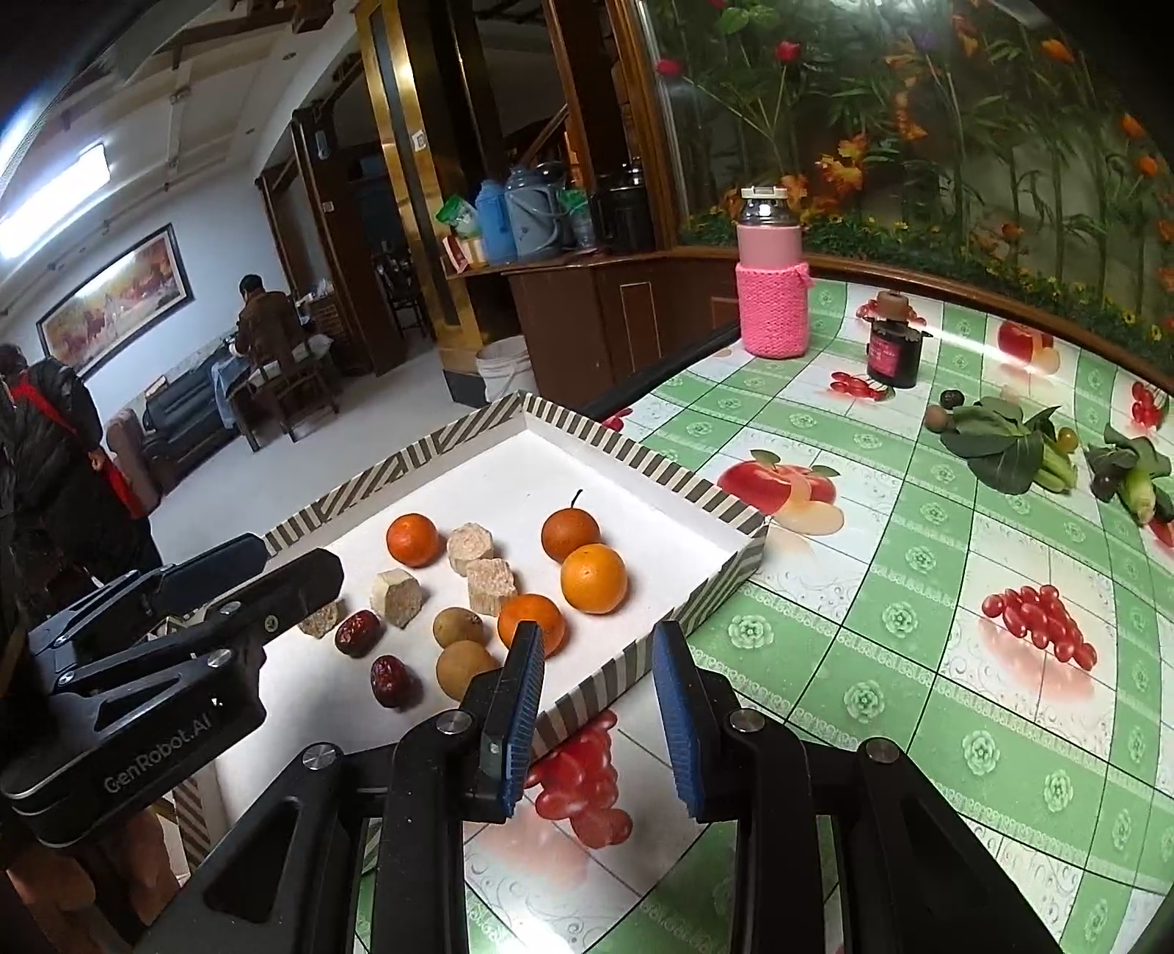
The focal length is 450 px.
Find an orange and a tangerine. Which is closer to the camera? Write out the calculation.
Orange: pixel (593, 577), depth ≈ 21.0 cm
Tangerine: pixel (413, 541), depth ≈ 25.4 cm
Comparison: 21.0 < 25.4
Answer: orange
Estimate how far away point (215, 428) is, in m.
2.991
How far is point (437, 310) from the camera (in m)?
2.045
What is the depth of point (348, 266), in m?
2.766
